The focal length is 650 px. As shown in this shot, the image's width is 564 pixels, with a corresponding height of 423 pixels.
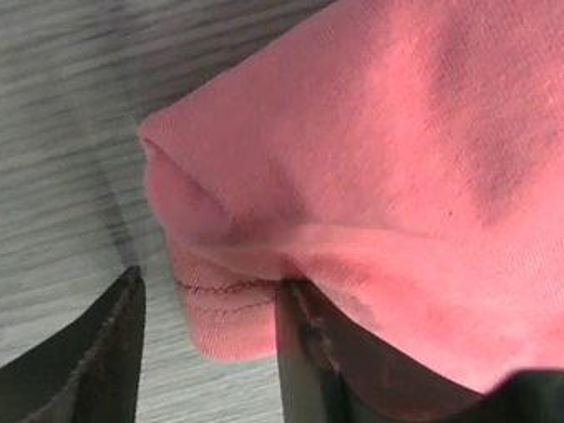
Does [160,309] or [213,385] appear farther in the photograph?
[213,385]

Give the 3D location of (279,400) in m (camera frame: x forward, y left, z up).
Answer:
(0.186, 0.001, -0.054)

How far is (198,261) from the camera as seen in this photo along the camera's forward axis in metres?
0.139

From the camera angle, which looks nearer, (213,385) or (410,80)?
(410,80)

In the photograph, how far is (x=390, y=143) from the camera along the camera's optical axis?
10.1cm

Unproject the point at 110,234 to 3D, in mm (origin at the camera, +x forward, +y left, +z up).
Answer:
(140, 38, -5)

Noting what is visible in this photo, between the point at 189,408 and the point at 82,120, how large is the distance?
0.304 ft

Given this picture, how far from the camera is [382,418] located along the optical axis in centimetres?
6.1

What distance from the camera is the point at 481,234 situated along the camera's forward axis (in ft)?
0.354

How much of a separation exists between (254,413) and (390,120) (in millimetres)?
115

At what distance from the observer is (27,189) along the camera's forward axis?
129 millimetres

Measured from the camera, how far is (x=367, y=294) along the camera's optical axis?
0.134 m

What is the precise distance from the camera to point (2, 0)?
107 mm

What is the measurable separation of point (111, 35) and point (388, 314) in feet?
0.260

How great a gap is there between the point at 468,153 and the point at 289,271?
1.78 inches

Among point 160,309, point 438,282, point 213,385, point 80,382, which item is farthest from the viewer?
point 213,385

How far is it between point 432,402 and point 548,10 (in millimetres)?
56

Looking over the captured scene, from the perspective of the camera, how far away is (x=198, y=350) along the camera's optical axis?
160 mm

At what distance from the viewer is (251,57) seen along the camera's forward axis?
112 mm

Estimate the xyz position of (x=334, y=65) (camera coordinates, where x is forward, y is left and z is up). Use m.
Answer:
(0.099, -0.008, 0.022)

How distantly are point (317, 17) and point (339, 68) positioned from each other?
12 millimetres

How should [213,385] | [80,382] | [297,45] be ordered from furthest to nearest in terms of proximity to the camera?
[213,385]
[297,45]
[80,382]
